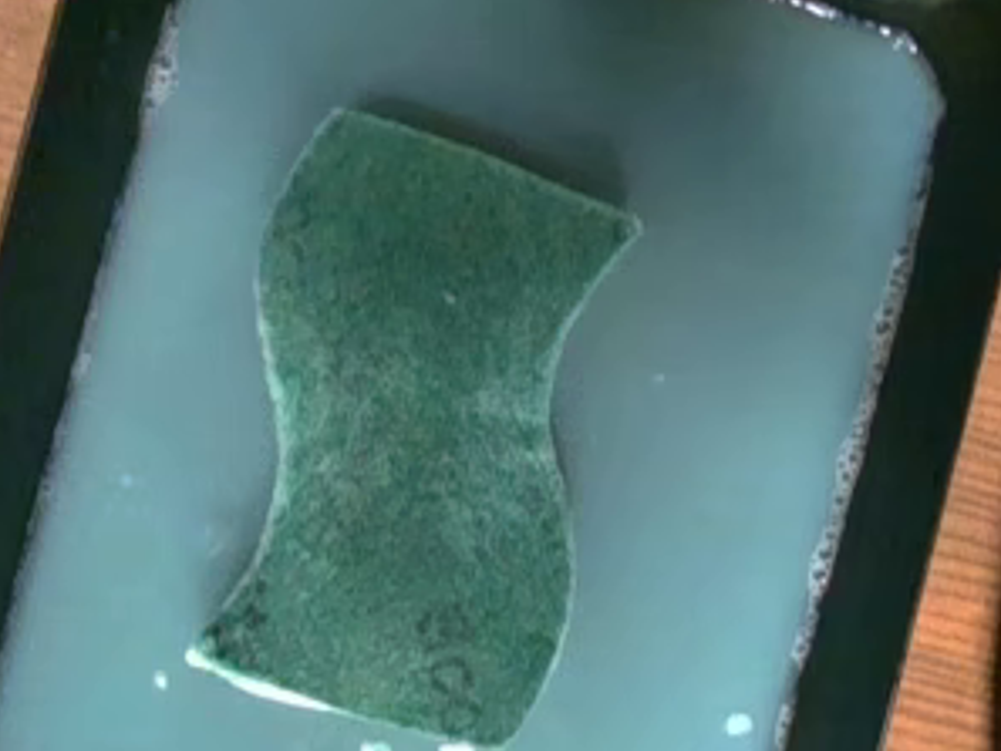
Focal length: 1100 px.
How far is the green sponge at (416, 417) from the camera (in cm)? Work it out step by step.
Real size ≈ 12.3 cm
Edges: (362, 714), (467, 147)
Apparent size = √((467 - 362)² + (714 - 147)²) = 577 px
Depth = focal length × real size / apparent size = 1100 × 12.3 / 577 = 23.4 cm
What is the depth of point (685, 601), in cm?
25.2
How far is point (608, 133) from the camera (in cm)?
24.6
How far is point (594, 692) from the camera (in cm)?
25.0
